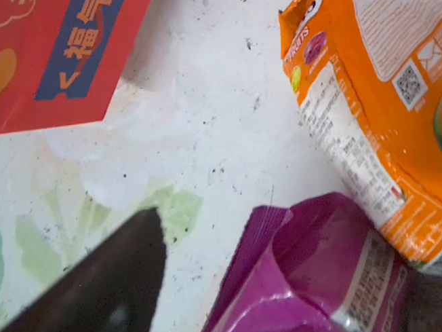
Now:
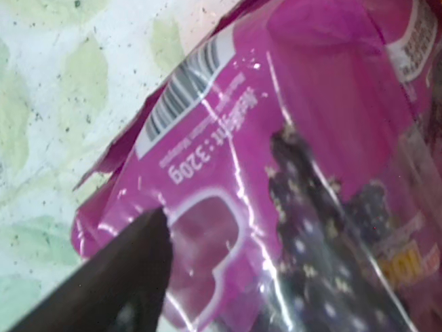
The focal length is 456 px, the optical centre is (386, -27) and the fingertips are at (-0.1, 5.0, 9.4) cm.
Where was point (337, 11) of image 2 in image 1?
[275, 305]
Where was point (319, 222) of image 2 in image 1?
out of view
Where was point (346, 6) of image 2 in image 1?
[281, 297]
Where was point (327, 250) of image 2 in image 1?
out of view
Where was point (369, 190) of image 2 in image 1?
out of view
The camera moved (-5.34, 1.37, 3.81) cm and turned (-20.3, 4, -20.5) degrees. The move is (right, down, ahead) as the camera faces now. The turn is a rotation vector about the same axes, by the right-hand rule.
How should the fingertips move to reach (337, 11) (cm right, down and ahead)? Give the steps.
Same point in image 1: (275, 305)
Lens distortion: small
Without the rotation = (275, 305) rotated by (20.3, -4, 20.5) degrees = (190, 55)
Shift in x = 190 − 337 = -147 px
Pixels from centre = 190 − 386 = -196 px
Depth = (focal length × move right − pixels from centre × move ahead) ÷ shift = (456 × (-5.34) − (-196) × 3.81) ÷ (-147) = (-2435.04 − (-746.76)) ÷ (-147) = -1688.28 ÷ (-147) = 11.5 cm
Right of the camera = (x − centre x) × depth ÷ focal length = (337 − 386) × 11.5 ÷ 456 = -1.2 cm
Down from the camera = (y − centre y) × depth ÷ focal length = (11 − (-27)) × 11.5 ÷ 456 = 1.0 cm
From the fingertips = (right, down, depth) − fingertips = (-1.2, 1.0, 11.5) − (-0.1, 5.0, 9.4) = (-1.1, -4.0, 2.1) cm
Between the fingers? no
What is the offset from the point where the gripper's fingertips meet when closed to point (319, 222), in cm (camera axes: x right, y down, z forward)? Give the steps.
Same point in image 1: out of view, so can't triangulate
Depth by eye ≈ 11.4 cm
Right of the camera ≈ -1.7 cm
Down from the camera ≈ 5.8 cm
From the fingertips = (right, down, depth) − fingertips = (-1.7, 5.8, 11.4) − (-0.1, 5.0, 9.4) = (-1.6, 0.8, 2.0) cm
Between the fingers? maybe
